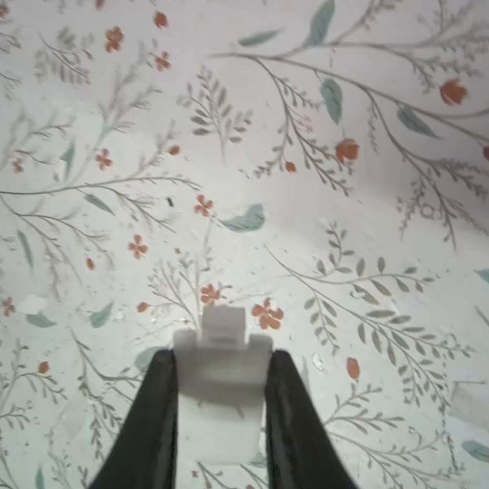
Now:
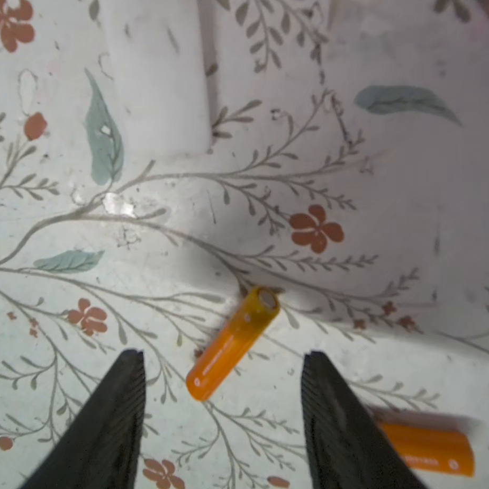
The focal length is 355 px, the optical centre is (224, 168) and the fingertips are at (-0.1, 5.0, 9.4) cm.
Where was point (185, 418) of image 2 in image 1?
out of view
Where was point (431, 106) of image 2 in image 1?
out of view
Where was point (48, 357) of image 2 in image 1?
out of view
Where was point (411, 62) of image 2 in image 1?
out of view
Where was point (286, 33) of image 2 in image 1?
[425, 391]
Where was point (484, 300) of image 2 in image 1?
out of view
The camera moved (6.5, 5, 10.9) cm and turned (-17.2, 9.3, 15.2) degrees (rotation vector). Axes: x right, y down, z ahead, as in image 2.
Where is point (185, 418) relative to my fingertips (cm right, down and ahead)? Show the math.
Match in image 1: out of view, so can't triangulate
Depth ≈ 13.5 cm
Right of the camera ≈ -1.5 cm
Down from the camera ≈ 8.9 cm
Offset = (right, down, depth) − fingertips = (-1.5, 8.9, 13.5) − (-0.1, 5.0, 9.4) = (-1.4, 3.9, 4.1) cm
Between the fingers? no
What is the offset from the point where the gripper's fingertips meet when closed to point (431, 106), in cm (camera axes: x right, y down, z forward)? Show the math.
Match in image 1: out of view, so can't triangulate
Depth ≈ 8.6 cm
Right of the camera = (x − centre x) × depth / focal length = (431 − 224) × 8.6 / 355 = 5.0 cm
Down from the camera = (y − centre y) × depth / focal length = (106 − 168) × 8.6 / 355 = -1.5 cm
Offset = (right, down, depth) − fingertips = (5.0, -1.5, 8.6) − (-0.1, 5.0, 9.4) = (5.1, -6.5, -0.8) cm
Between the fingers? no
